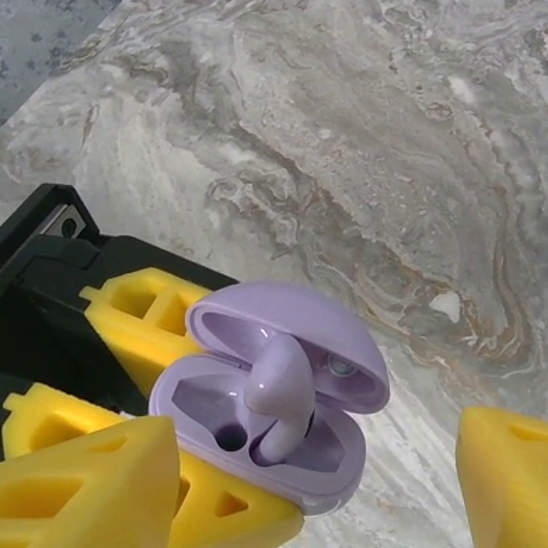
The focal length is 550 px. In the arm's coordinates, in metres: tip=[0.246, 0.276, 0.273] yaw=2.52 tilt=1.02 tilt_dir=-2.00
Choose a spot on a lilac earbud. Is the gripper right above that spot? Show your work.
Lilac earbud: pixel (278, 390)
Spot straight below the gripper: (354, 458)
Offset right in the picture ~ -0.010 m
Offset up in the picture ~ 0.012 m
Picture right, in the arm's axes = (cos(yaw), sin(yaw)) = (cos(2.52), sin(2.52)) = (-0.813, 0.582)
Picture up, in the arm's axes = (-sin(yaw), cos(yaw)) = (-0.582, -0.813)
Move = offset right * picture right + offset up * picture up = -0.010 * (-0.813, 0.582) + 0.012 * (-0.582, -0.813) = (0.001, -0.016) m
Goal = tip + move = (0.246, 0.276) + (0.001, -0.016) = (0.247, 0.260) m
Distance to move = sqrt(0.001**2 + (-0.016)**2) = 0.016 m
Lined up (within 0.02 m)? 0.016 < 0.02, so yes
